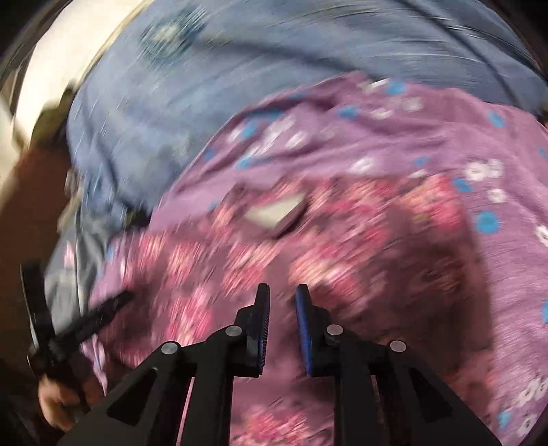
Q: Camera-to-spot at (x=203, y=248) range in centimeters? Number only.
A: 22.3
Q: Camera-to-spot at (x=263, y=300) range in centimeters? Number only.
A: 10.4
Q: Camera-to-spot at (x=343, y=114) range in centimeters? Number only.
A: 22.6
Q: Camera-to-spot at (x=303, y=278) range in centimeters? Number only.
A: 14.6
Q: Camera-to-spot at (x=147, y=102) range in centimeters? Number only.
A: 27.6
